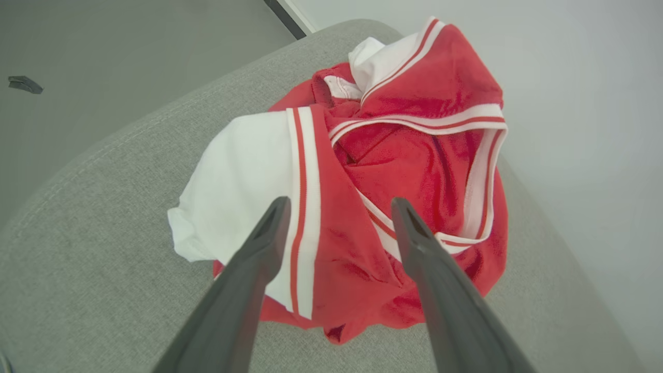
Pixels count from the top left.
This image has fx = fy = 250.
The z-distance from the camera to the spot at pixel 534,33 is 37 centimetres.
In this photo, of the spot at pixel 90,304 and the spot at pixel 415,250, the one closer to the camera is the spot at pixel 415,250.
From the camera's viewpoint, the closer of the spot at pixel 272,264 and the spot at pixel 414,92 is the spot at pixel 272,264.
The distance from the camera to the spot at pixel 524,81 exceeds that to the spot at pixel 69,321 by 27 centimetres.
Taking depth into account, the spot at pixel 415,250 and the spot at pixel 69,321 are 21 centimetres apart.
